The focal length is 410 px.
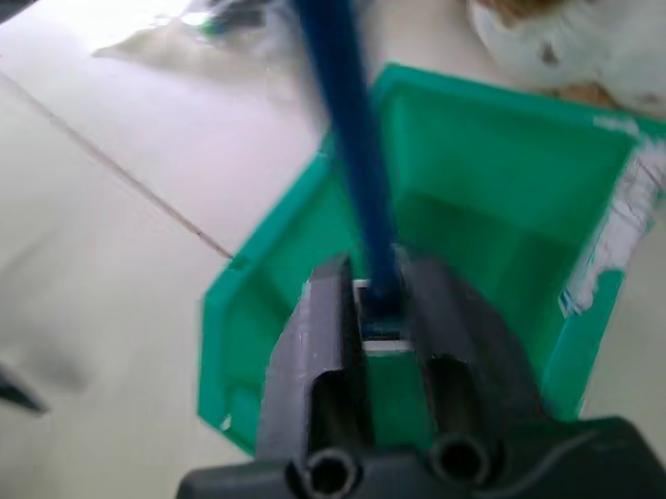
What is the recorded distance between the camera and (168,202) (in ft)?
1.062

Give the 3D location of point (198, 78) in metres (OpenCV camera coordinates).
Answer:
(-0.124, -0.165, 0.393)

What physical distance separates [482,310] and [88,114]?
43.5 cm

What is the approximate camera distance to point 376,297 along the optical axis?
0.088 meters

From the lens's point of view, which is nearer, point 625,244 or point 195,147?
point 625,244

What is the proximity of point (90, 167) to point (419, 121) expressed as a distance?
11.63 inches

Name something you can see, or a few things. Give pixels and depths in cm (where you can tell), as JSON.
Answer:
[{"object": "cable", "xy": [348, 135]}, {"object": "coupler", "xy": [384, 338], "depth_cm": 9.3}]

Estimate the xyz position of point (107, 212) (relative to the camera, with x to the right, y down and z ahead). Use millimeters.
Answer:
(-178, -29, 330)

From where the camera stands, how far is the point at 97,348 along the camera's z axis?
266 mm

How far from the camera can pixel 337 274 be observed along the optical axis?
0.300 feet

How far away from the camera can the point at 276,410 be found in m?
0.063

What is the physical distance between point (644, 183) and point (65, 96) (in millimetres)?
484

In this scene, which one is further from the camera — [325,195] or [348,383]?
[325,195]

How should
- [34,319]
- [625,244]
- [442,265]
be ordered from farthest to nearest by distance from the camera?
1. [34,319]
2. [625,244]
3. [442,265]

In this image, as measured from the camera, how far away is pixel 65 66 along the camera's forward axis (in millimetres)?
439

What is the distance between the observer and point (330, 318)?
76 millimetres

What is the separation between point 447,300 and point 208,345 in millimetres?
123

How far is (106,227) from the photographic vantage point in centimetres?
32.2
